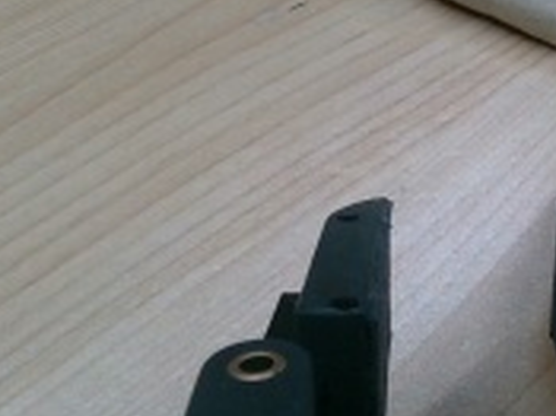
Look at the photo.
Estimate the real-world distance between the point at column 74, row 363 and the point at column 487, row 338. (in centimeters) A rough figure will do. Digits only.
8
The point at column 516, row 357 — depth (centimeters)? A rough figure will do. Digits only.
13
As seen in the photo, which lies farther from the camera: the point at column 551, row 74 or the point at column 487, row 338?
point at column 551, row 74
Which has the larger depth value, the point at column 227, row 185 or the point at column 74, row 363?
point at column 227, row 185
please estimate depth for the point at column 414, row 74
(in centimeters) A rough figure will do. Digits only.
18
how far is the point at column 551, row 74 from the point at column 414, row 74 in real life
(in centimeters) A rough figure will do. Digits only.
4
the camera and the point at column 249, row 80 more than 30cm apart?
no
